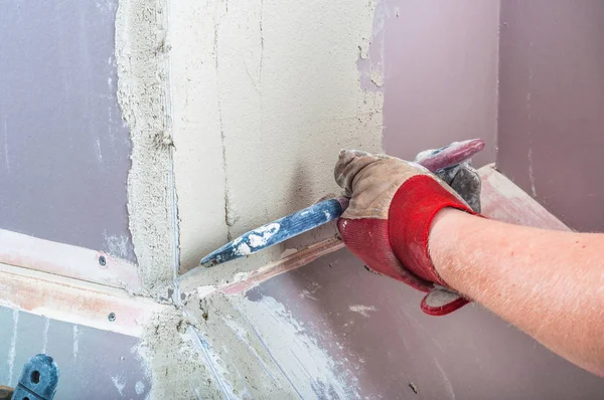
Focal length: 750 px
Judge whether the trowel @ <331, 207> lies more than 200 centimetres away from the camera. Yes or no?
no
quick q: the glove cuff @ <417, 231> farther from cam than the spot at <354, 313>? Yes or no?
no
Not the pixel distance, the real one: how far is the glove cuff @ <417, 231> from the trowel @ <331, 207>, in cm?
10.5
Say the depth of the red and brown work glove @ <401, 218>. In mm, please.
621
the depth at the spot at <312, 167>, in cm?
76.2
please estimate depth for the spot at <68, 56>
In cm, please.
61.4
